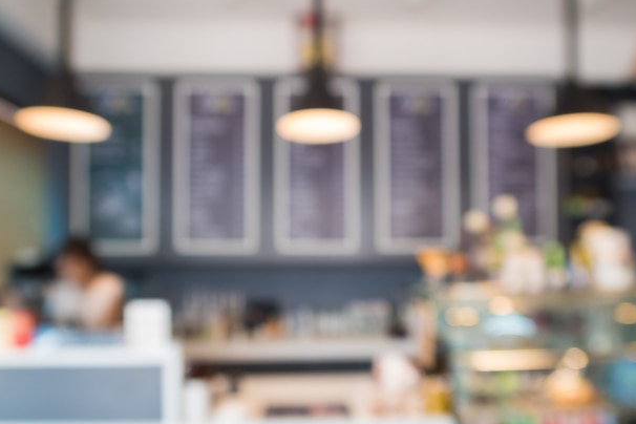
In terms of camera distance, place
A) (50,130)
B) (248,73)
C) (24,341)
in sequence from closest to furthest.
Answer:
1. (24,341)
2. (50,130)
3. (248,73)

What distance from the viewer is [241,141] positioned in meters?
3.43

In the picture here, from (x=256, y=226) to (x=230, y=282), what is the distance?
0.65 m

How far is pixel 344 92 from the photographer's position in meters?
3.46

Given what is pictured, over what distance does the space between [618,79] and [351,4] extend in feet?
6.85

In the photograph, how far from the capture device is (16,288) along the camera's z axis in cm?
324

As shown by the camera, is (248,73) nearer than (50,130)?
No

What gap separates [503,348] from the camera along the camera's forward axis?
6.85 ft

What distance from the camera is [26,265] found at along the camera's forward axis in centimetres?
322

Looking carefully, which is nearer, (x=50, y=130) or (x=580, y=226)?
(x=50, y=130)

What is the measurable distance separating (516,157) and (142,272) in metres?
2.89

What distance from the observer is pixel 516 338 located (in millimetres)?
2124

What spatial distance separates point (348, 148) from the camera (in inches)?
136

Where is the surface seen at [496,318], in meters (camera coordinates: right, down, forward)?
(0.78, 0.47, 2.10)

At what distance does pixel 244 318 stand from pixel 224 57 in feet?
6.45

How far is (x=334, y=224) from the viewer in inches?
135

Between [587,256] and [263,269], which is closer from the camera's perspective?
[587,256]

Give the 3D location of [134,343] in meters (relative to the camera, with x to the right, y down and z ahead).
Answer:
(-0.71, 0.51, 1.86)

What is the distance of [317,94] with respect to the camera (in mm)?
1885

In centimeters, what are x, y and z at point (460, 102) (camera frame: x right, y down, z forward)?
(103, -79, 347)

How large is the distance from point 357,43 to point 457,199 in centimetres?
140

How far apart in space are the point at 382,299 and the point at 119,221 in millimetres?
2045

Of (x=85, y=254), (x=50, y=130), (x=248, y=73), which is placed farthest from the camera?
(x=248, y=73)
